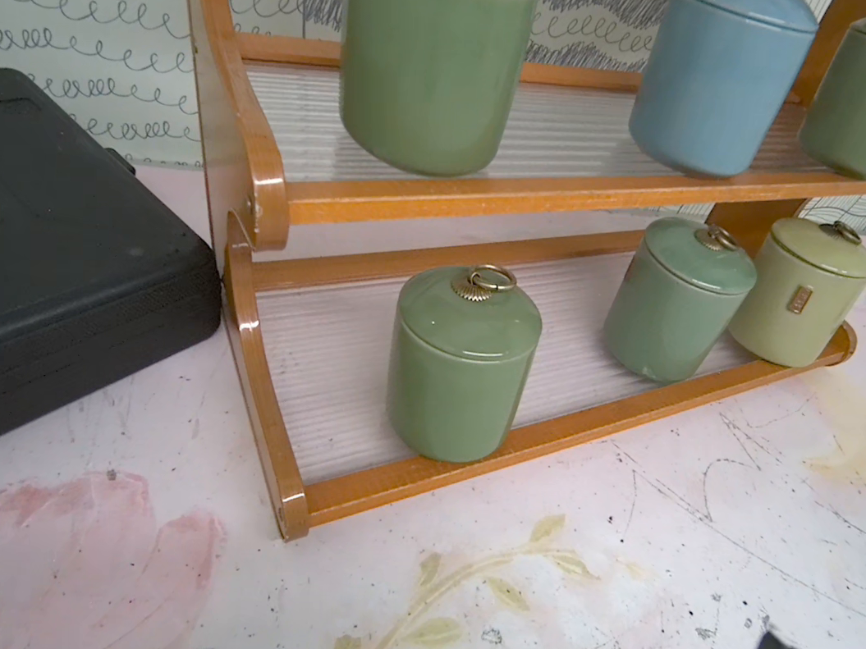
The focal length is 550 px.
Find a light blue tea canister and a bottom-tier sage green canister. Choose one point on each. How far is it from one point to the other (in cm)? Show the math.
Light blue tea canister: pixel (735, 34), depth ~ 26.2 cm
Bottom-tier sage green canister: pixel (467, 328), depth ~ 26.3 cm
Offset across the image ~ 18.2 cm
Depth offset = 26.3 - 26.2 = 0.1 cm
Total distance = sqrt(offset across the image**2 + depth offset**2) = sqrt(18.2**2 + 0.1**2) = 18.2 cm
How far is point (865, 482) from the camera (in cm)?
42.2
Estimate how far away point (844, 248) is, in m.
0.409
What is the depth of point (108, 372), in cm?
30.2
